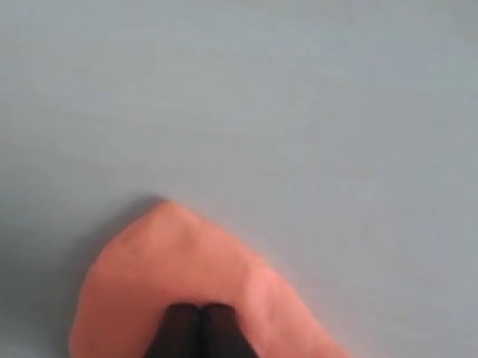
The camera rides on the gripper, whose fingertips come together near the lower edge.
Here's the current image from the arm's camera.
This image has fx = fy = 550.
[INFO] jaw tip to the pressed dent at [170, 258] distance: 0.028 metres
